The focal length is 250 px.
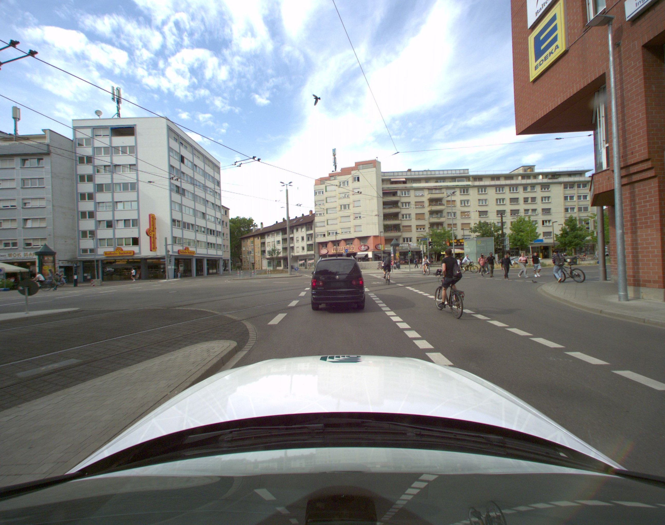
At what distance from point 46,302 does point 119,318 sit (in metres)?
10.1

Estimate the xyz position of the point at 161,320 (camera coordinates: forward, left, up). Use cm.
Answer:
(740, 522, -175)

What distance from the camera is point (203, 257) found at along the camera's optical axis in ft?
159

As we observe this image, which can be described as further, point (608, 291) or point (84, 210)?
point (84, 210)

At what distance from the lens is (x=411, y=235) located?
58.5 metres

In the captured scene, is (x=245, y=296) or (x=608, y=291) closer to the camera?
(x=608, y=291)

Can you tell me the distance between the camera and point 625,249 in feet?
26.5

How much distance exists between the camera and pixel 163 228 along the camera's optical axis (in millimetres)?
38300

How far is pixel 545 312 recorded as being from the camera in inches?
278

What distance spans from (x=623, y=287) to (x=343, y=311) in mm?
8569

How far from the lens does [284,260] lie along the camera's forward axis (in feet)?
255

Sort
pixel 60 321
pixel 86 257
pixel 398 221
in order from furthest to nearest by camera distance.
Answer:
pixel 398 221 > pixel 86 257 > pixel 60 321

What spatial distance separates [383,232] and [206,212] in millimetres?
37915

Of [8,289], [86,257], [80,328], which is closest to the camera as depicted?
[80,328]

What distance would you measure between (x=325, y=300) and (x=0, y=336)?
8.51m

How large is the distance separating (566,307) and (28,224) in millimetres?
57971

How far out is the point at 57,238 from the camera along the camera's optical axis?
35613 millimetres

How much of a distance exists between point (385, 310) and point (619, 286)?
7.21m

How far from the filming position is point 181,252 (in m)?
40.5

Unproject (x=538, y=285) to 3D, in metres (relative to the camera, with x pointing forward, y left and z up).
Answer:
(12.74, -10.33, -1.23)

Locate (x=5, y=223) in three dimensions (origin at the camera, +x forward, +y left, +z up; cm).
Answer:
(3529, 4708, 519)

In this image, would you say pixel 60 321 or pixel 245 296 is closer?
pixel 60 321

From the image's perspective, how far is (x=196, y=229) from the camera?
49.0 m
